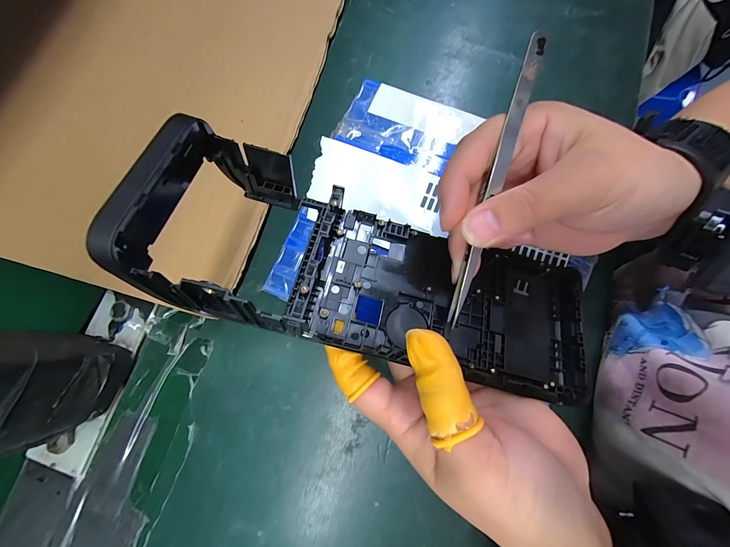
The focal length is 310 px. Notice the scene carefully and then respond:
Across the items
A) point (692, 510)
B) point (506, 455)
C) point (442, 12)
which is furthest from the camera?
point (442, 12)

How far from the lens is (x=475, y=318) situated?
0.159 meters

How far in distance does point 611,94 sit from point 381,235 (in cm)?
25.3

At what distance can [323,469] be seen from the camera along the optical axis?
7.78 inches

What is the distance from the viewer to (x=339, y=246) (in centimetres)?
16.4

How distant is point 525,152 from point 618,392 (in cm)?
14.7

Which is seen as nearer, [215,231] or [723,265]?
[723,265]

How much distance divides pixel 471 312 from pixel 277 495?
0.168m

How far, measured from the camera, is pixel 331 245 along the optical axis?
0.165 meters

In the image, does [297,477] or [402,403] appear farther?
[297,477]

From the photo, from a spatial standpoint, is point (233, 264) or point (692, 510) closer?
point (692, 510)

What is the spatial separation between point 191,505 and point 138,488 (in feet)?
0.121

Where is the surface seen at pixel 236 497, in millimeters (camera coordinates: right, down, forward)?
(-81, 141, 193)

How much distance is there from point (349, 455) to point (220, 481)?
0.083 metres

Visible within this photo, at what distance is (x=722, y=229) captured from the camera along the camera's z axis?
150mm

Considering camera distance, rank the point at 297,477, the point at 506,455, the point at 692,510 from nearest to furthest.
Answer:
the point at 506,455 < the point at 692,510 < the point at 297,477

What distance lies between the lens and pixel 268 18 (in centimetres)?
26.8

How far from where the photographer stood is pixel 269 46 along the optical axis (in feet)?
0.865

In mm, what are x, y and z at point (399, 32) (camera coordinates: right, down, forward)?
(31, -214, 271)

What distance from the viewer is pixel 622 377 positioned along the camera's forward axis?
17.7 cm

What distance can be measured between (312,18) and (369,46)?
2.09 inches

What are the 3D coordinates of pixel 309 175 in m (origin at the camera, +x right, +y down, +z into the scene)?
(-0.042, -0.073, 0.229)

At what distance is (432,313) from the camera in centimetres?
15.8
